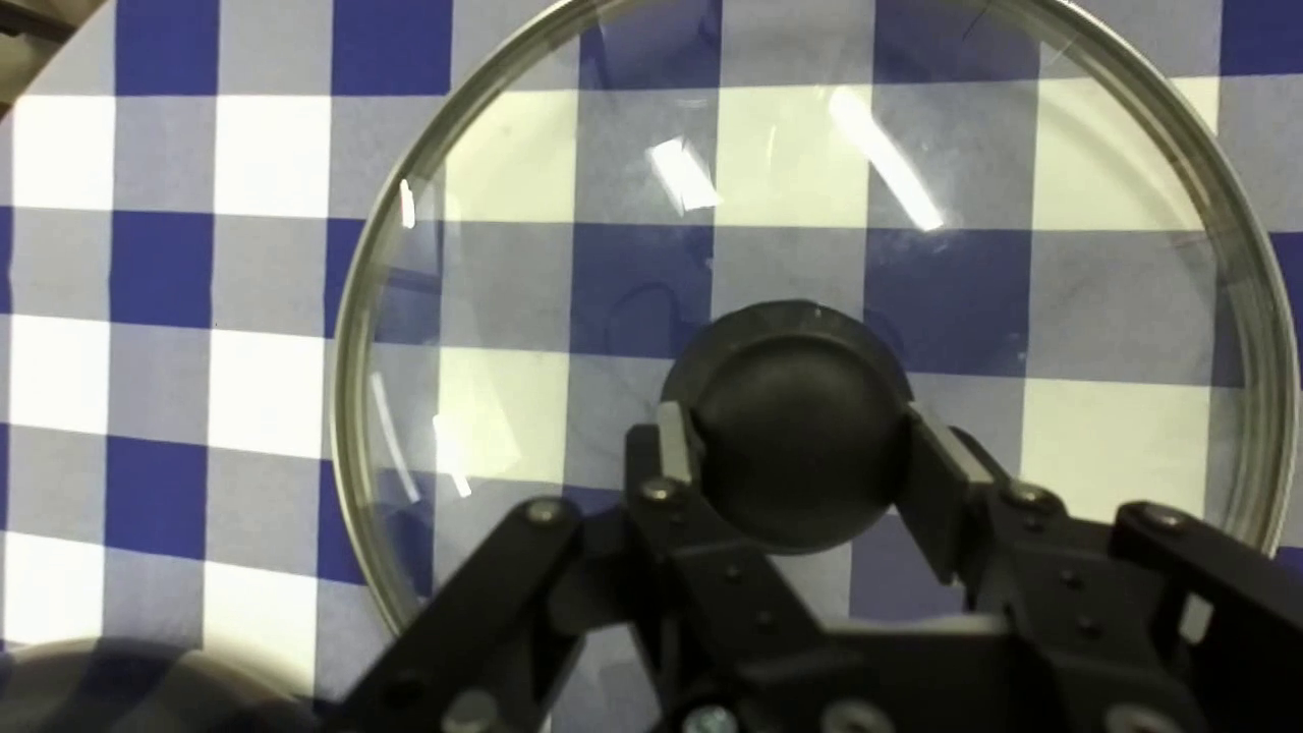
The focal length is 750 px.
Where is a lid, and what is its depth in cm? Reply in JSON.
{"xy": [929, 164], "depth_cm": 20.8}
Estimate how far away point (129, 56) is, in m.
0.268
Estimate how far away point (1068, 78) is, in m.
0.198
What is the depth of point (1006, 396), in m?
0.204
